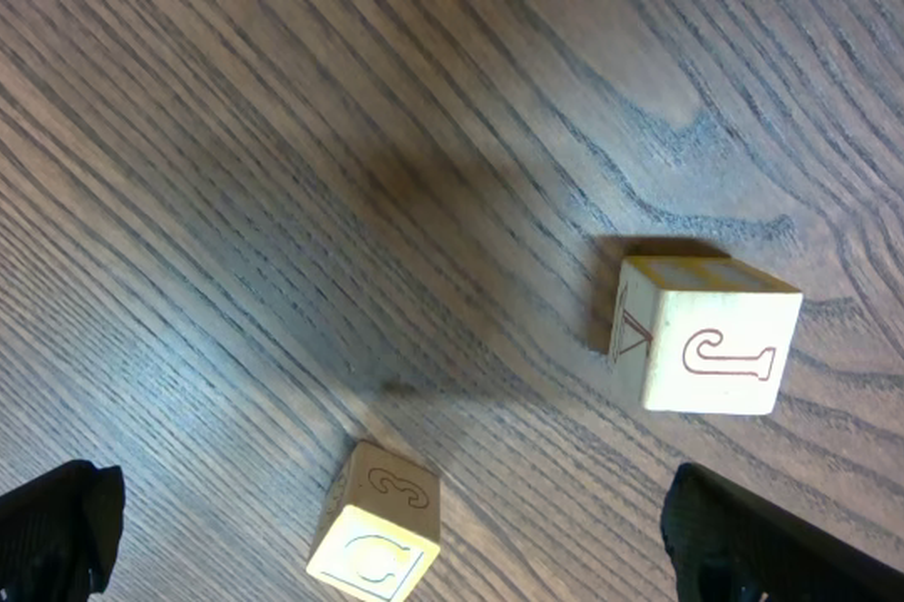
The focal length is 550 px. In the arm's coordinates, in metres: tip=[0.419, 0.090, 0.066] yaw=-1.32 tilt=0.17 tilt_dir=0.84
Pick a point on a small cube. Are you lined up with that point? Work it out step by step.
Small cube: at (375, 545)
Where the gripper would land: (391, 339)
Gap right in the image ~ -0.002 m
Gap up in the image ~ -0.050 m
Image right, in the arm's axes = (cos(yaw), sin(yaw)) = (cos(-1.32), sin(-1.32)) = (0.248, -0.969)
Image up, in the arm's axes = (-sin(yaw), cos(yaw)) = (0.969, 0.248)
Move = gap right * image right + gap up * image up = -0.002 * (0.248, -0.969) + (-0.050) * (0.969, 0.248) = (-0.049, -0.010) m
New position = tip + move = (0.419, 0.090) + (-0.049, -0.010) = (0.370, 0.080) m
Length of the move = sqrt((-0.049)**2 + (-0.010)**2) = 0.050 m
Lined up (within 0.02 m)? 0.050 >= 0.02, so no
